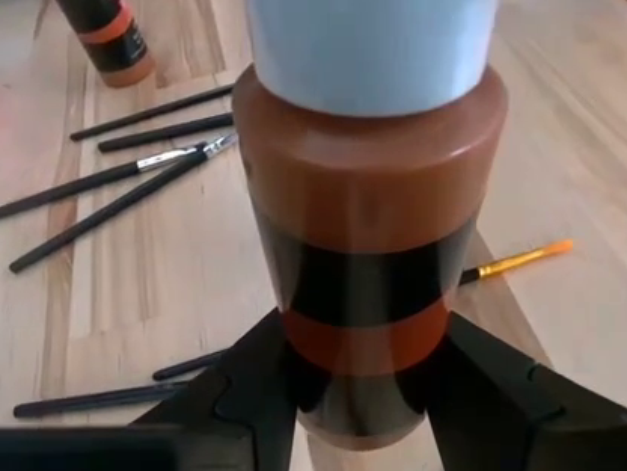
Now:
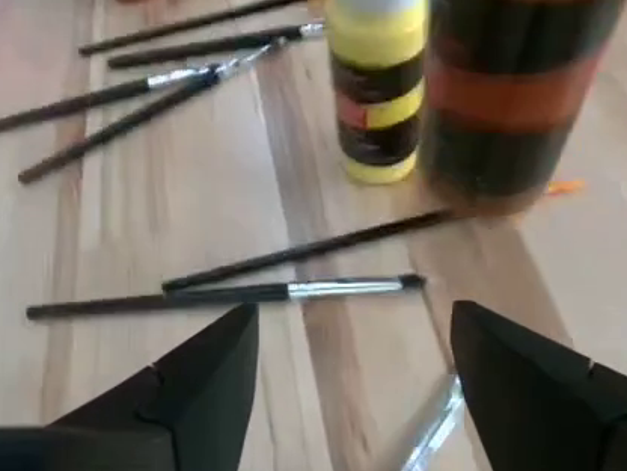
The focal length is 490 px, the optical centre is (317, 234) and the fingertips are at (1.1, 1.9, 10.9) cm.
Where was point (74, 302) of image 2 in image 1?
[62, 398]
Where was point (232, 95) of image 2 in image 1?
[221, 172]
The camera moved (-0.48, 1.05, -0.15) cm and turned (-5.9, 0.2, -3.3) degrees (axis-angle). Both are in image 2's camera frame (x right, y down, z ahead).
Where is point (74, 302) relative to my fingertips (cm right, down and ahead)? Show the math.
In image 1: (62, 398)
Lens distortion: small
Without the rotation = (62, 398) rotated by (5.9, -0.2, 3.3) degrees = (59, 329)
Disparity in y = 329 − 302 = 27 px
Pixels from centre = 329 − 234 = 95 px
Depth = (focal length × move down − pixels from centre × move ahead) / disparity = (490 × 1.05 − 95 × (-0.15)) / 27 = (514.5 − (-14.25)) / 27 = 528.75 / 27 = 19.6 cm
Right of the camera = (x − centre x) × depth / focal length = (74 − 317) × 19.6 / 490 = -9.7 cm
Down from the camera = (y − centre y) × depth / focal length = (302 − 234) × 19.6 / 490 = 2.7 cm
From the fingertips = (right, down, depth) − fingertips = (-9.7, 2.7, 19.6) − (1.1, 1.9, 10.9) = (-10.8, 0.8, 8.7) cm
Between the fingers? no
